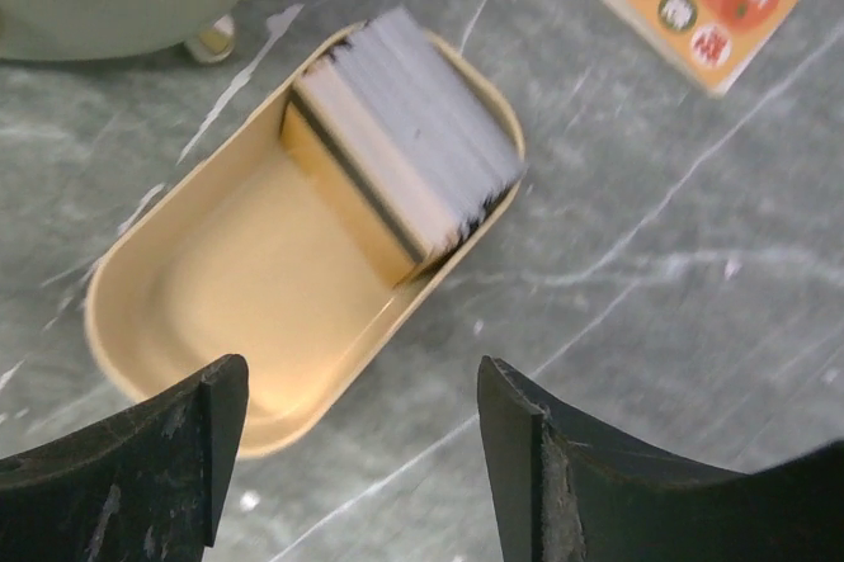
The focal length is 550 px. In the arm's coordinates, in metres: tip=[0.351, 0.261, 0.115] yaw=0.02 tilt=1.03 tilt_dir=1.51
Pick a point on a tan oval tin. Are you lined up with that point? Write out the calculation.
Tan oval tin: at (254, 278)
Where the gripper would land if lowered vertically: (340, 374)
Offset right in the picture ~ -0.039 m
Offset up in the picture ~ 0.044 m
Picture right, in the arm's axes = (cos(yaw), sin(yaw)) = (cos(0.02), sin(0.02)) = (1.000, 0.020)
Picture up, in the arm's axes = (-sin(yaw), cos(yaw)) = (-0.020, 1.000)
Move = offset right * picture right + offset up * picture up = -0.039 * (1.000, 0.020) + 0.044 * (-0.020, 1.000) = (-0.040, 0.043) m
Goal = tip + move = (0.351, 0.261) + (-0.040, 0.043) = (0.311, 0.304) m
Distance to move = sqrt((-0.040)**2 + 0.043**2) = 0.059 m
Lined up (within 0.02 m)? 0.059 >= 0.02, so no
